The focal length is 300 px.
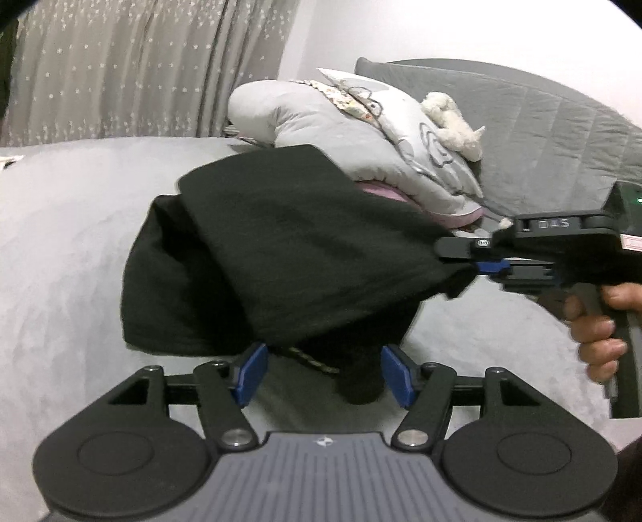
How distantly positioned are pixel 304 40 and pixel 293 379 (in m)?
2.781

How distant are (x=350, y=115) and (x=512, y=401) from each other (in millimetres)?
813

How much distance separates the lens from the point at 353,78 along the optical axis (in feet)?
2.841

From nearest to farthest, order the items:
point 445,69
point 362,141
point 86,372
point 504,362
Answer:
point 86,372
point 504,362
point 362,141
point 445,69

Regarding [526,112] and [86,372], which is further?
[526,112]

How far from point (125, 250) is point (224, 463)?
0.413m

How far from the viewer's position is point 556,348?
396mm

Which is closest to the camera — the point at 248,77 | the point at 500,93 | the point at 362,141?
the point at 362,141

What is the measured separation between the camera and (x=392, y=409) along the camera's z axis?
0.830 ft

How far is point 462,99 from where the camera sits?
96.8 centimetres

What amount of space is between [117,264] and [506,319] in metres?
0.609

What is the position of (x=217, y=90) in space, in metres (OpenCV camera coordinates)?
(-0.822, -1.462, 1.871)

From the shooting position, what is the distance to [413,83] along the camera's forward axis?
1.167 m

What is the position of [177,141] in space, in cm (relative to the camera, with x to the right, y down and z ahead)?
(-64.6, -60.8, 110.6)

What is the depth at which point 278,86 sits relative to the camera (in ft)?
2.836

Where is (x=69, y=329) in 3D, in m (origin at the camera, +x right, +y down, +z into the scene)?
(-0.261, 0.051, 0.219)

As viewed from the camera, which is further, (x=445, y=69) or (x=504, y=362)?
(x=445, y=69)

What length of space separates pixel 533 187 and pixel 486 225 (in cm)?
22.0

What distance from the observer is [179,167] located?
0.752 meters

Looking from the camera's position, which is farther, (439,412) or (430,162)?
(430,162)

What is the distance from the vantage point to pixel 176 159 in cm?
82.5

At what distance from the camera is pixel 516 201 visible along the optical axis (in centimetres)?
80.7

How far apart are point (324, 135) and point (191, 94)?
5.913 ft
